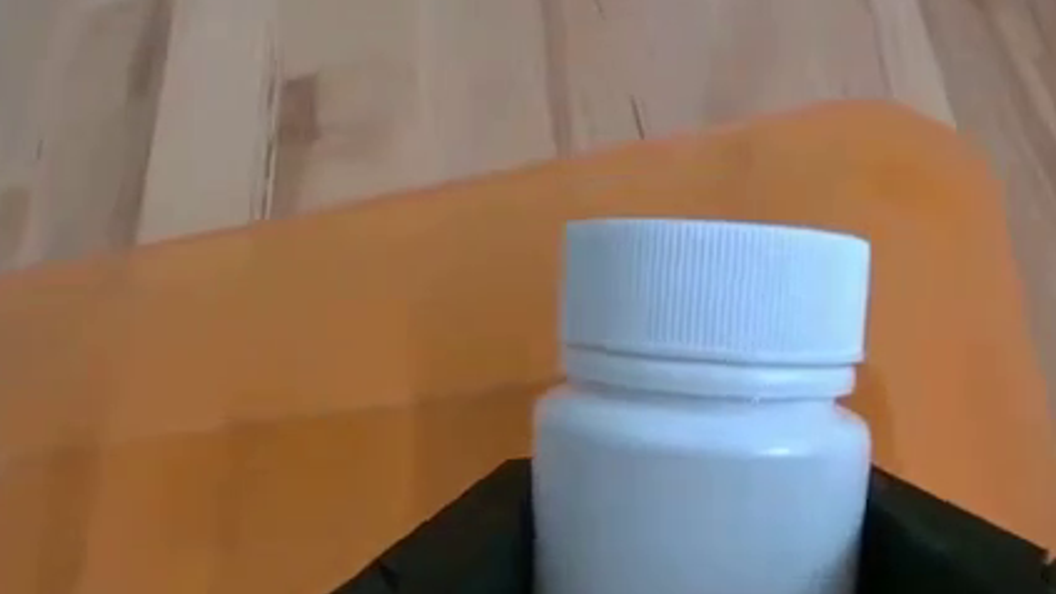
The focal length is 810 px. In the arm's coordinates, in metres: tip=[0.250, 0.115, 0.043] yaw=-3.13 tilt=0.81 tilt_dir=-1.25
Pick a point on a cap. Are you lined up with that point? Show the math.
Cap: pixel (712, 285)
Spot straight below the gripper: (700, 486)
Gap right in the picture: about 0.009 m
Gap up in the picture: about 0.012 m
Picture right, in the arm's axes = (cos(yaw), sin(yaw)) = (cos(-3.13), sin(-3.13)) = (-1.000, -0.012)
Picture up, in the arm's axes = (-sin(yaw), cos(yaw)) = (0.012, -1.000)
Move = gap right * picture right + gap up * picture up = 0.009 * (-1.000, -0.012) + 0.012 * (0.012, -1.000) = (-0.009, -0.012) m
New position = tip + move = (0.250, 0.115) + (-0.009, -0.012) = (0.241, 0.103) m
Length of the move = sqrt((-0.009)^2 + (-0.012)^2) = 0.015 m
Lined up (within 0.02 m)? 0.015 < 0.02, so yes
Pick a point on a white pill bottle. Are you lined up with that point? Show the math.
White pill bottle: pixel (700, 555)
Spot straight below the gripper: (700, 486)
Gap right in the picture: about 0.005 m
Gap up in the picture: about -0.014 m
Picture right, in the arm's axes = (cos(yaw), sin(yaw)) = (cos(-3.13), sin(-3.13)) = (-1.000, -0.012)
Picture up, in the arm's axes = (-sin(yaw), cos(yaw)) = (0.012, -1.000)
Move = gap right * picture right + gap up * picture up = 0.005 * (-1.000, -0.012) + (-0.014) * (0.012, -1.000) = (-0.005, 0.014) m
New position = tip + move = (0.250, 0.115) + (-0.005, 0.014) = (0.245, 0.129) m
Length of the move = sqrt((-0.005)^2 + 0.014^2) = 0.015 m
Lined up (within 0.02 m)? 0.015 < 0.02, so yes
